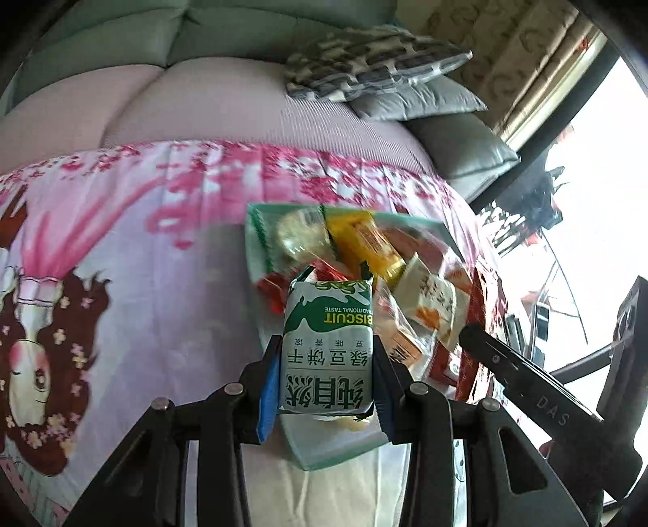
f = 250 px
Which is the more distant of the spot at column 440, row 387 and the spot at column 109, row 270?
(A) the spot at column 440, row 387 (B) the spot at column 109, row 270
Answer:
(A) the spot at column 440, row 387
Which is the more distant of the spot at column 198, row 161 and the spot at column 286, row 251?
(A) the spot at column 286, row 251 (B) the spot at column 198, row 161
Answer:
(B) the spot at column 198, row 161
Where along the depth axis is the spot at column 284, row 265, counting from the camera?
(A) 216 millimeters (B) 57 millimeters (C) 30 millimeters (D) 111 millimeters
Answer:
(A) 216 millimeters
Q: distance between the spot at column 109, row 270 and the spot at column 440, row 387?
(A) 681 millimeters (B) 352 millimeters
Answer:
(B) 352 millimeters
Say the depth of the spot at column 236, row 280.
(A) 213 millimeters (B) 311 millimeters (C) 666 millimeters (D) 455 millimeters
Answer:
(A) 213 millimeters
Range to the spot at column 201, row 251?
(A) 97 millimeters (B) 1002 millimeters (C) 461 millimeters (D) 212 millimeters
Answer:
(D) 212 millimeters
